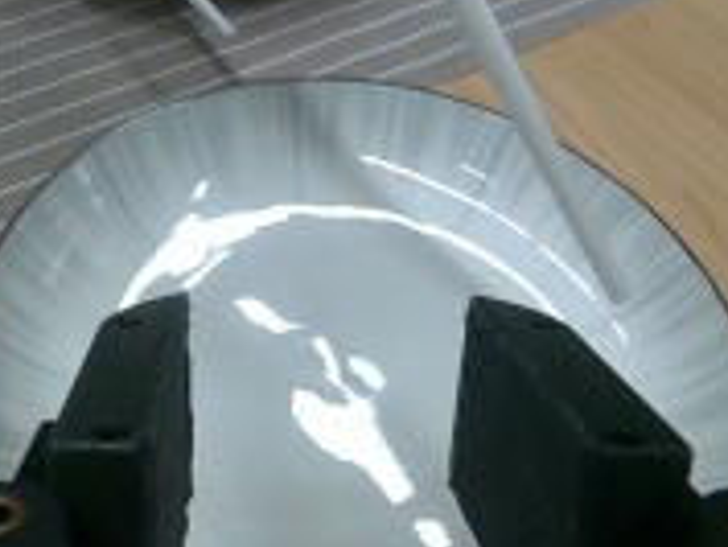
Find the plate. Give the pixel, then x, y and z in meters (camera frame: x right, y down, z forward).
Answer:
(355, 252), at (-0.003, -0.005, 0.253)

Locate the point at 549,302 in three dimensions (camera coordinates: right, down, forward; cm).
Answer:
(4.8, 0.8, 24.9)

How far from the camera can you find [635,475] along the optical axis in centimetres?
7.1

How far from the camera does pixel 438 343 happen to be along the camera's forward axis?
0.791 feet

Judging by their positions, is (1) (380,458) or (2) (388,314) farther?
(2) (388,314)

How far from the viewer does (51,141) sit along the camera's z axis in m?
0.278

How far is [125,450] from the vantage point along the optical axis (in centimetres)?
7.1

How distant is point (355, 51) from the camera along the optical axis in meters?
0.329

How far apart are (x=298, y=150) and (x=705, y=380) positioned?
4.73 inches

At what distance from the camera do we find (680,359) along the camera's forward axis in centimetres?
22.6

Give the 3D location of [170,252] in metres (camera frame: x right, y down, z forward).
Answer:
(-0.052, -0.005, 0.237)

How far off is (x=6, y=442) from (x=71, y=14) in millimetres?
192

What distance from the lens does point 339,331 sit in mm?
238

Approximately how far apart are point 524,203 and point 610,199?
0.074 feet

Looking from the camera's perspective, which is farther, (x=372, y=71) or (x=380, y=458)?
(x=372, y=71)

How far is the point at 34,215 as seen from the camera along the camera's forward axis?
21.0cm

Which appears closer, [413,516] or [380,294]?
[413,516]

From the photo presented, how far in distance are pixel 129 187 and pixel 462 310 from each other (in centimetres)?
9.5

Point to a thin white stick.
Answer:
(516, 104)
